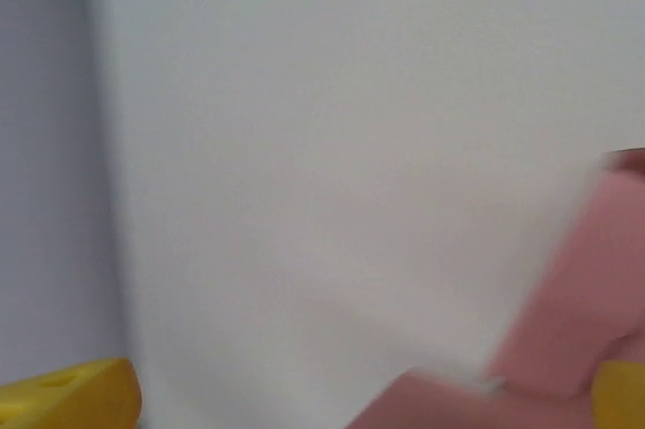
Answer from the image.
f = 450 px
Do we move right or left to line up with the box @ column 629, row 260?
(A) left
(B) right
(B)
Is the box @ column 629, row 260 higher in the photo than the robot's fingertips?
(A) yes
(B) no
(A)
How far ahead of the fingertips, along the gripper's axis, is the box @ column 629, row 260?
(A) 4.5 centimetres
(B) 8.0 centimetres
(B)
